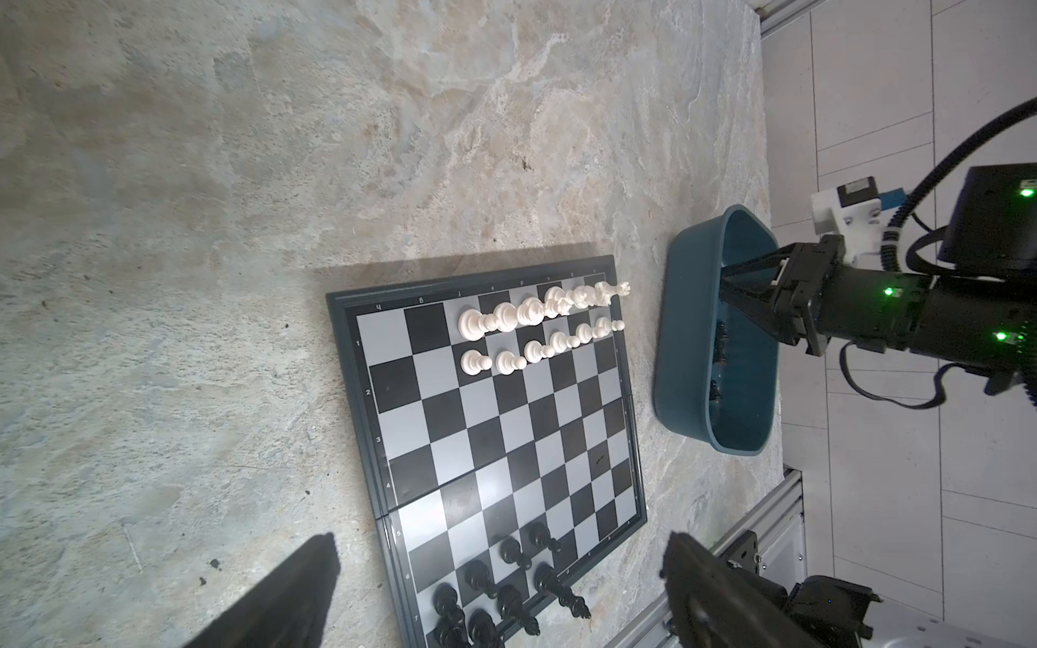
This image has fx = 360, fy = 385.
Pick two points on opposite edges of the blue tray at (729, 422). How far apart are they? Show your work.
Real size ≈ 22.0 cm
Edge pixels: (710, 444), (728, 209)
Apparent size = √((728 - 710)² + (444 - 209)²) = 236 px
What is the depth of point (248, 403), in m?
0.20
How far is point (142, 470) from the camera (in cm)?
17.3
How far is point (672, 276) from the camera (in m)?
0.40
